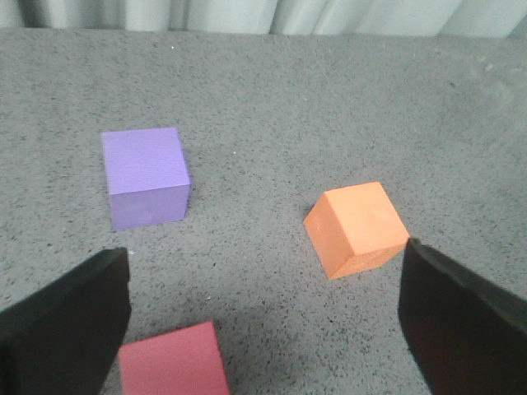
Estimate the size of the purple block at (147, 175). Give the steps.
Physical size ≈ 8.2 cm
Endpoints: (142, 130), (154, 223)
Apparent size = √((154 − 142)² + (223 − 130)²) = 94 px
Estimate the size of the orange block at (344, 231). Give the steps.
Physical size ≈ 8.1 cm
Endpoints: (313, 246), (394, 209)
Apparent size = √((394 − 313)² + (246 − 209)²) = 89 px
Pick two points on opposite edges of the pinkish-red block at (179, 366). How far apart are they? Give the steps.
Physical size ≈ 5.9 cm
Endpoints: (122, 380), (221, 357)
Apparent size = √((221 − 122)² + (380 − 357)²) = 102 px
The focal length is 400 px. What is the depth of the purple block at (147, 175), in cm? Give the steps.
Distance from the camera = focal length × physical size ÷ apparent size = 400 × 8.2 ÷ 94 = 34.9 cm
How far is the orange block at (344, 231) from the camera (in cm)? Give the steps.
Distance from the camera = focal length × physical size ÷ apparent size = 400 × 8.1 ÷ 89 = 36.4 cm
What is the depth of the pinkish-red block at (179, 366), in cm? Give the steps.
Distance from the camera = focal length × physical size ÷ apparent size = 400 × 5.9 ÷ 102 = 23.1 cm
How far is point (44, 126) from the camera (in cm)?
39.3
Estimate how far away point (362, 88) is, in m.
0.546
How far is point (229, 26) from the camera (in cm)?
54.5
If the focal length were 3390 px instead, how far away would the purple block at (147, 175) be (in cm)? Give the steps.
Distance from the camera = focal length × physical size ÷ apparent size = 3390 × 8.2 ÷ 94 = 295.7 cm
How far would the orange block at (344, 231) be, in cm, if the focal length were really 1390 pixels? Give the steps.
Distance from the camera = focal length × physical size ÷ apparent size = 1390 × 8.1 ÷ 89 = 126.5 cm
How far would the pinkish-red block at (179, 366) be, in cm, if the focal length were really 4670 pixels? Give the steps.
Distance from the camera = focal length × physical size ÷ apparent size = 4670 × 5.9 ÷ 102 = 270.1 cm
